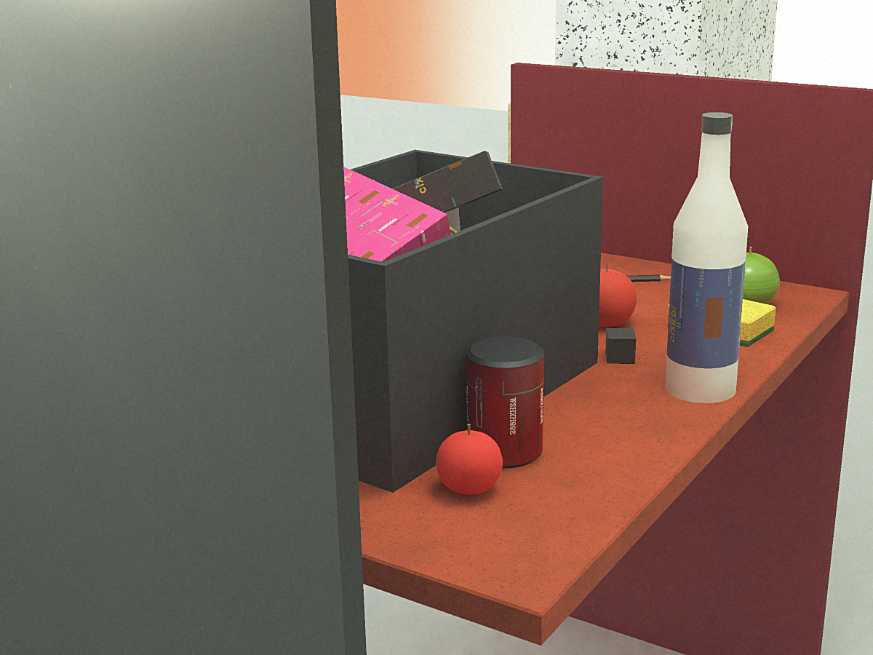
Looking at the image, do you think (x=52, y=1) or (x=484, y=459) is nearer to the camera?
(x=52, y=1)

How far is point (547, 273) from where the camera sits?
1.276m

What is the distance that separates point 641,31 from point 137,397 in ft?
6.276

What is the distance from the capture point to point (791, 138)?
1.602 m

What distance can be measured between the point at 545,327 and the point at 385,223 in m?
0.233

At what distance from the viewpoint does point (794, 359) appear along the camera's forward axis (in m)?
1.444

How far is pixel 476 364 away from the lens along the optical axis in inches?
44.90

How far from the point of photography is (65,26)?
0.652m

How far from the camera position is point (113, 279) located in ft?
2.279

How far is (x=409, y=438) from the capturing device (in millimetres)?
1131

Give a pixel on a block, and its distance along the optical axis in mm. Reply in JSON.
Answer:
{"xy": [620, 346], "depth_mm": 1398}

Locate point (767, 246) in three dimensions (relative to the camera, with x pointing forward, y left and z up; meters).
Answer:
(1.667, -0.452, 0.111)

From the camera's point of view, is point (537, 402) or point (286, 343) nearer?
point (286, 343)

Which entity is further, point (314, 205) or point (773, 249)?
point (773, 249)

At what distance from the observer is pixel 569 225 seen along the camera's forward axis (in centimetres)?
129.5

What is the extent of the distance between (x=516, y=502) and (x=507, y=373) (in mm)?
119

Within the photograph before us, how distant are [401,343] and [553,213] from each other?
0.867 feet

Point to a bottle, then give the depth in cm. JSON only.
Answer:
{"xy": [707, 276], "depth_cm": 125.1}

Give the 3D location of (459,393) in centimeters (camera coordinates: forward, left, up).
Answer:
(118.5, -2.2, -6.4)
